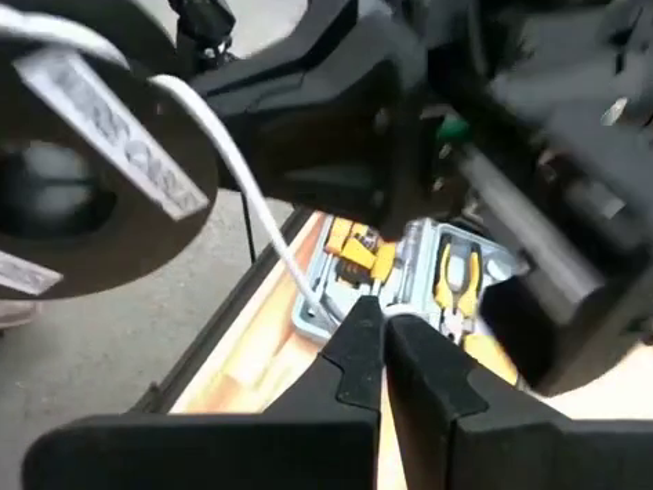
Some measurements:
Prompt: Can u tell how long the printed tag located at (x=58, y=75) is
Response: 4.2 centimeters.

